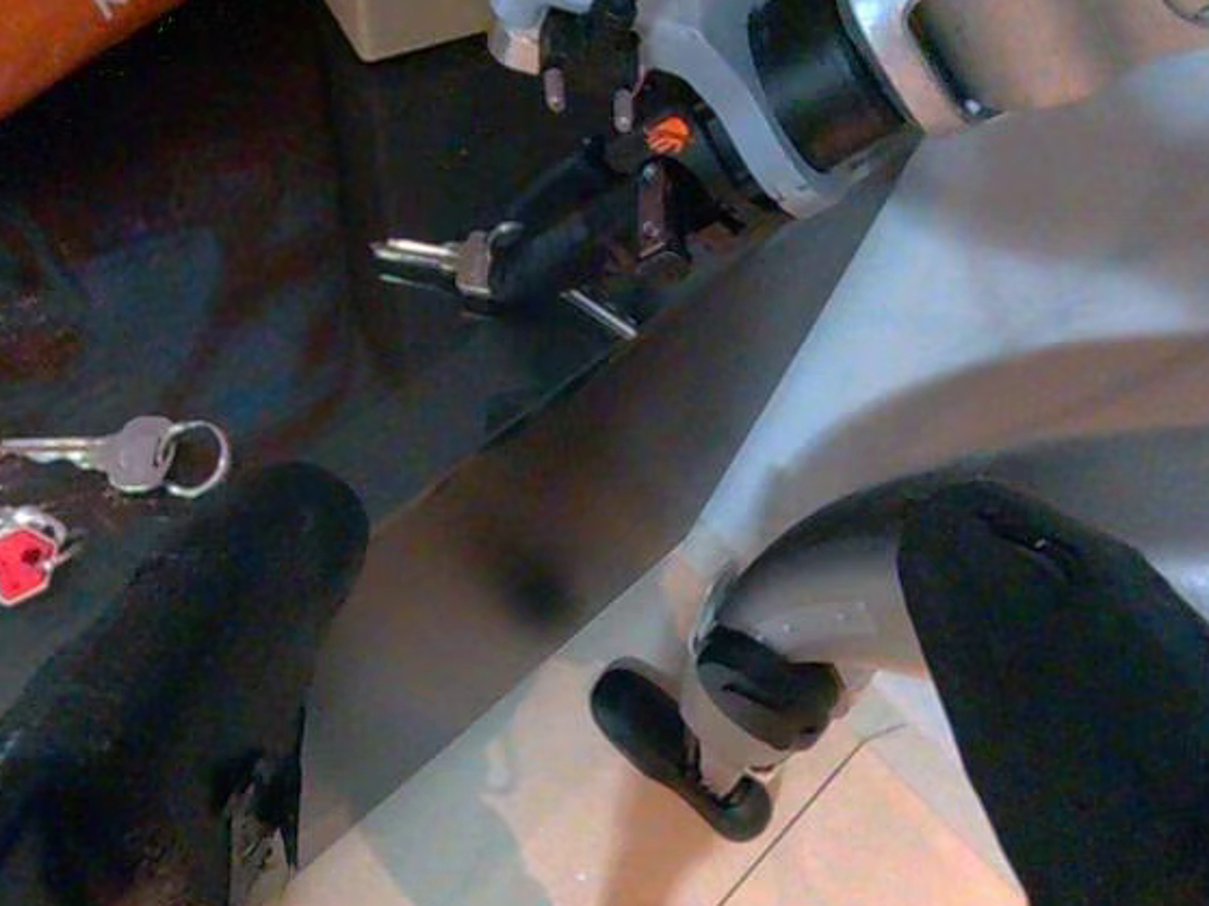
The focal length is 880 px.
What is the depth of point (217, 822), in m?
0.07
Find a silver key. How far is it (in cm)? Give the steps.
Location: (133, 456)
Edge pixels: (1, 444), (230, 461)
Size in the image = sqrt((230 - 1)^2 + (461 - 444)^2) = 230 px
Real size: about 7.0 cm
Distance from the camera = focal length * real size / size in the image = 880 * 7.0 / 230 = 26.8 cm
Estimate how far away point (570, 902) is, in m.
0.69
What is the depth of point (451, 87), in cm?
34.3
